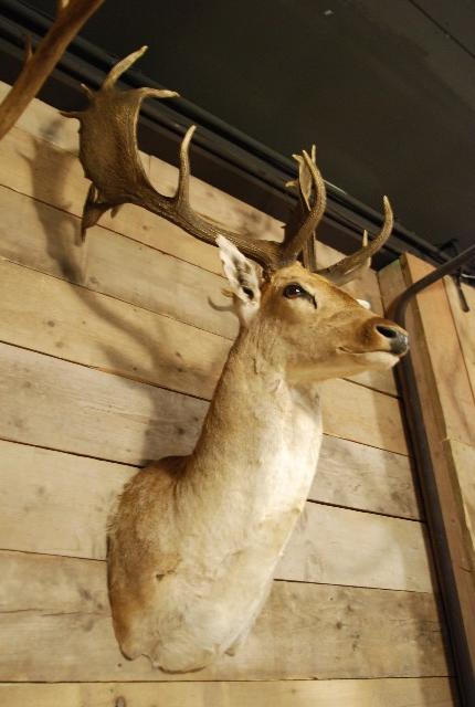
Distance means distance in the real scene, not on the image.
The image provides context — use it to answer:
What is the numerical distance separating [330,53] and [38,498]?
1803 mm

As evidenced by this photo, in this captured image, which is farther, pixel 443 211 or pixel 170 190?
pixel 443 211

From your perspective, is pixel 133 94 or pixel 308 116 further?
pixel 308 116

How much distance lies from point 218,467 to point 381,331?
1.51 feet

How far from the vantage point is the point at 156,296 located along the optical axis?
176 centimetres

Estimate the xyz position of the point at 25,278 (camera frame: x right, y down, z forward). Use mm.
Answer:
(-570, -201, 1515)

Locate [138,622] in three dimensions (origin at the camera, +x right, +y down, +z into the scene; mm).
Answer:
(-210, 570, 1191)

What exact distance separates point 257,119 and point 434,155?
804mm

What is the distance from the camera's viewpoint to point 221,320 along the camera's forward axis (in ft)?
6.17

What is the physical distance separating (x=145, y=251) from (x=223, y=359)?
43cm

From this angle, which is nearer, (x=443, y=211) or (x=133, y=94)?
(x=133, y=94)

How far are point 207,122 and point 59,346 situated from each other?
44.0 inches

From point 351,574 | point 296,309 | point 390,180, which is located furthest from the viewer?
point 390,180

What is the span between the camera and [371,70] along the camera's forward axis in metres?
2.12

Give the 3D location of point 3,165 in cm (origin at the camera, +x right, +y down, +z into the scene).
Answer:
(-68, -55, 164)

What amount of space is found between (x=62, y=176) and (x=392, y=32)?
4.20 ft

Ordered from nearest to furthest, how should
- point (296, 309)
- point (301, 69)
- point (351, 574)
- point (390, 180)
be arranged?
point (296, 309), point (351, 574), point (301, 69), point (390, 180)

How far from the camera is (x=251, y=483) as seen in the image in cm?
119

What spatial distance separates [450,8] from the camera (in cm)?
197

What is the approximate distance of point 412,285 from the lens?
2311 millimetres

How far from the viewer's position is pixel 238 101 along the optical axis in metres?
2.16

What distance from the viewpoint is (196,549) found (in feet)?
3.88

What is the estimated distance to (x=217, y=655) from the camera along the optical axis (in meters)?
1.20
